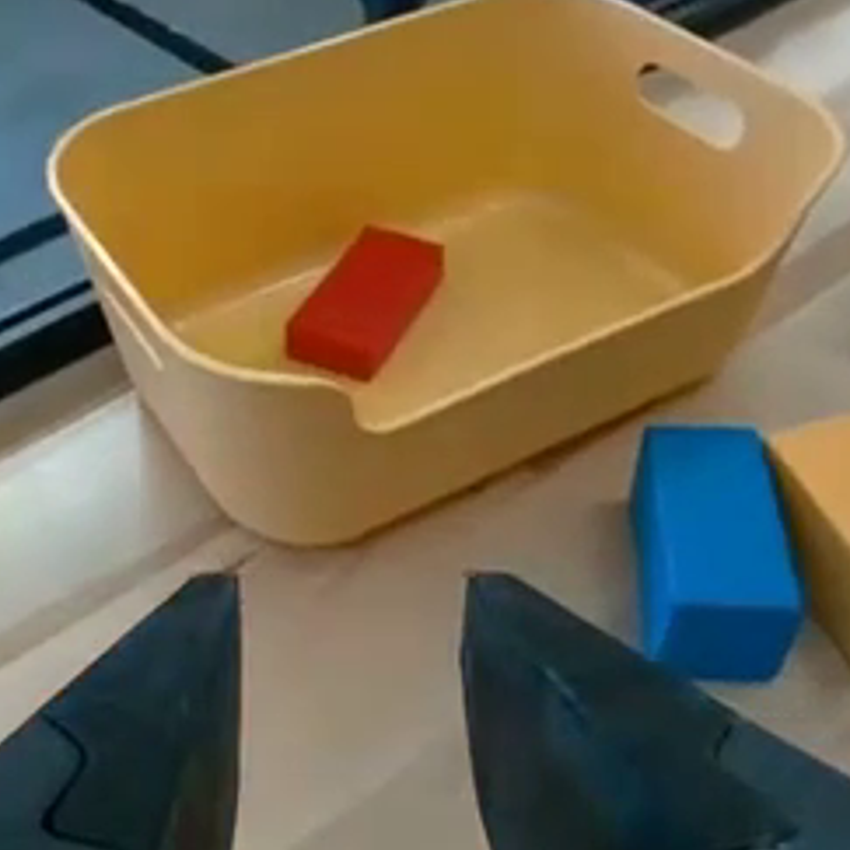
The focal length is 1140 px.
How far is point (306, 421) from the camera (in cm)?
27.0
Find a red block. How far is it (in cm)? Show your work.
Location: (365, 295)
Edge pixels: (327, 273), (403, 330)
Size in pixels = √((403 − 327)² + (330 − 273)²) = 95 px
Real size ≈ 3.3 cm
Distance from the camera = focal length × real size / size in pixels = 1140 × 3.3 / 95 = 39.6 cm
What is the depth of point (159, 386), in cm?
31.0
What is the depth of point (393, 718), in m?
0.28
